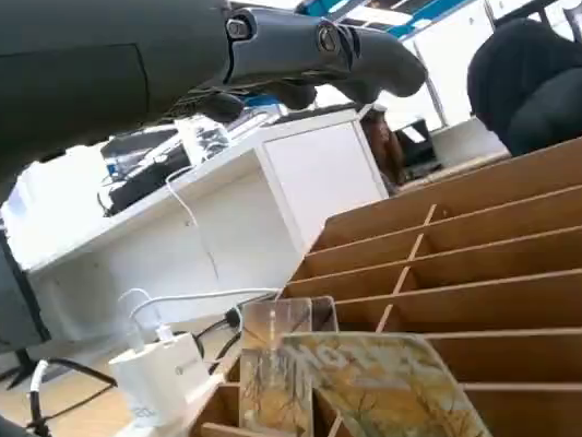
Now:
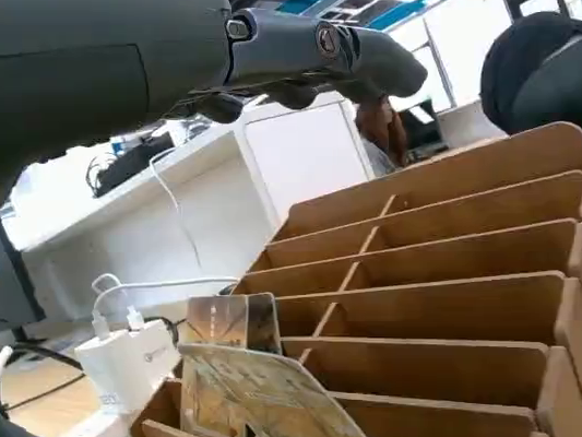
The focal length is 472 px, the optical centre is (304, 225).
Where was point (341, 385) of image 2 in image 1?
hidden
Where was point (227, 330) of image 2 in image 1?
[290, 332]
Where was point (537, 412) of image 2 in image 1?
out of view
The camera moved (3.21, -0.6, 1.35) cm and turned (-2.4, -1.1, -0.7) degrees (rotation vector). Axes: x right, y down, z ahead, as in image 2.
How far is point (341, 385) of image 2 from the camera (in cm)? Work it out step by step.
In image 1: hidden, so can't triangulate
Depth by eye ≈ 19.3 cm
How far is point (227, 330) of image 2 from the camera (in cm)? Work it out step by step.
In image 1: (290, 332)
Lens distortion: small
With the camera's turn undone = (290, 332) rotated by (2.4, 1.1, 0.7) degrees = (298, 311)
Shift in x = 298 - 227 = 71 px
Pixels from centre = 298 - 304 = -6 px
Depth = (focal length · move right - pixels from centre · move ahead) / shift = (472 · 3.21 - (-6) · 1.35) / 71 = (1515.12 - (-8.1)) / 71 = 1523.22 / 71 = 21.5 cm
